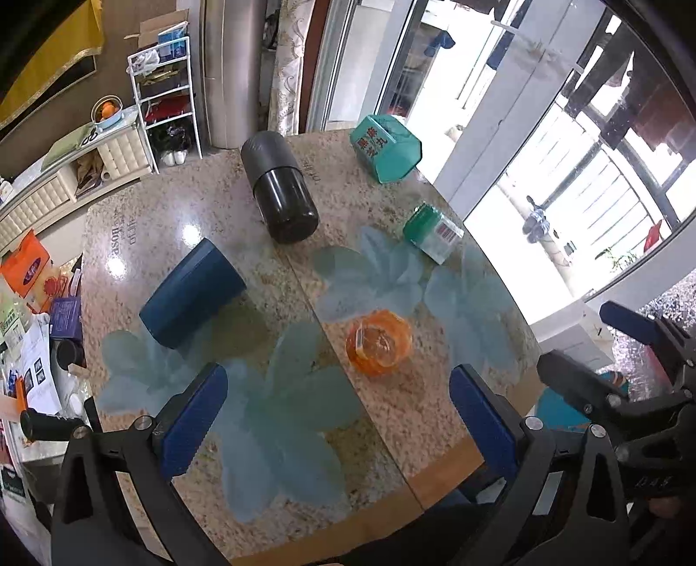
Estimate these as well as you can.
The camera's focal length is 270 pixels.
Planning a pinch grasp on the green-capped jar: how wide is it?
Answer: Somewhere near 7.6 cm.
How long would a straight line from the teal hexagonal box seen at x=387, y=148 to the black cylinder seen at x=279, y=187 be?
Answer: Somewhere around 18.8 cm.
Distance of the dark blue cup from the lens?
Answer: 24.0 cm.
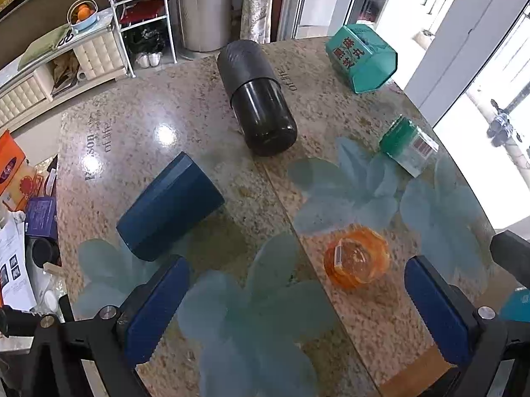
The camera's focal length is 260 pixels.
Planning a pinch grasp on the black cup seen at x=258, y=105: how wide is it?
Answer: Somewhere near 7.1 cm.
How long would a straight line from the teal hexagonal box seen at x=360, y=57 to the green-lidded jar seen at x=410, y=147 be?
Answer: Somewhere around 16.3 cm.
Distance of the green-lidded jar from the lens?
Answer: 33.7 cm.
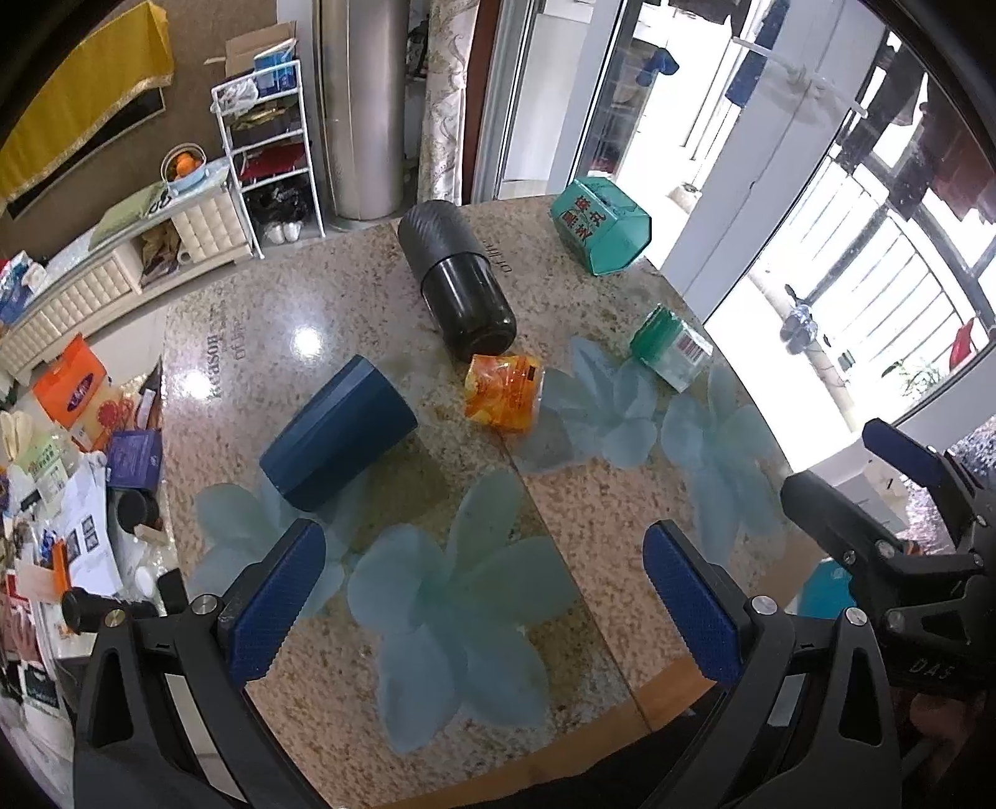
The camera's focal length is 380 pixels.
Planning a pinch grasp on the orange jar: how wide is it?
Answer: Somewhere near 5.8 cm.
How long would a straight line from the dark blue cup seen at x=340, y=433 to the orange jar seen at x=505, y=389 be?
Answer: Somewhere around 12.6 cm.
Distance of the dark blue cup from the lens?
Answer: 25.5 cm.
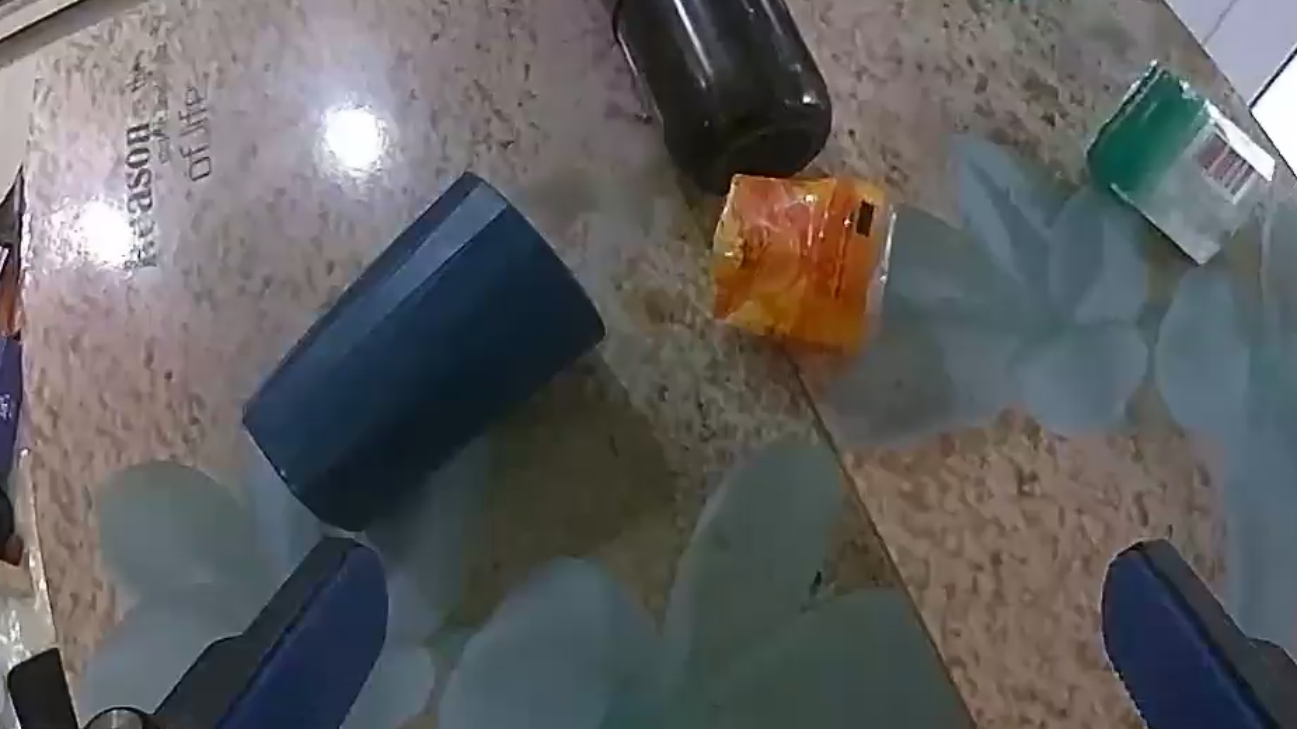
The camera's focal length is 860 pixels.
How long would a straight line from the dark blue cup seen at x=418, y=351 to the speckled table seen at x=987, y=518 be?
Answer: Somewhere around 21.3 cm.
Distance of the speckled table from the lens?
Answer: 31.4 cm.
